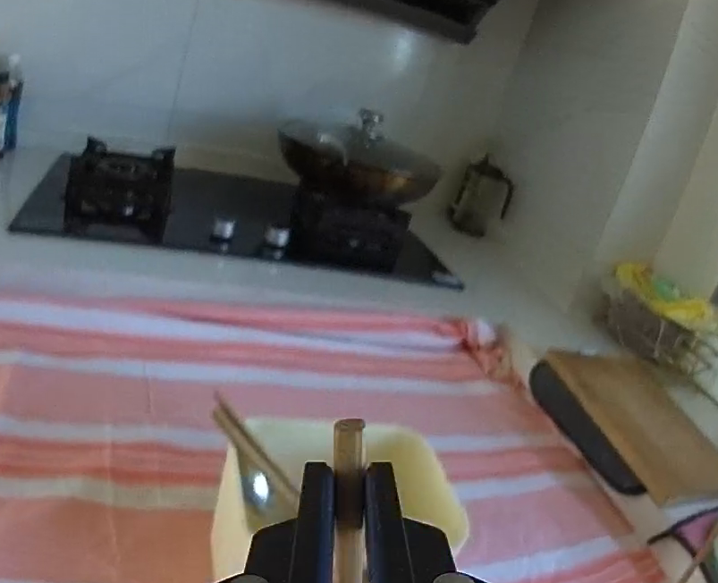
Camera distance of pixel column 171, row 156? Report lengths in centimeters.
It's 97.5 centimeters away.
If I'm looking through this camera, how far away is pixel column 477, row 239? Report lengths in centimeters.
It's 128.3 centimeters away.
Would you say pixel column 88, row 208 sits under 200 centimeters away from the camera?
yes
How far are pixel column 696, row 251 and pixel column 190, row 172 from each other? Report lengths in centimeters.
They're about 104.5 centimeters apart.
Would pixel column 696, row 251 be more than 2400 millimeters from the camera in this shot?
no
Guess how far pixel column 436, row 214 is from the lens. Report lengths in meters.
That's 1.372 meters.
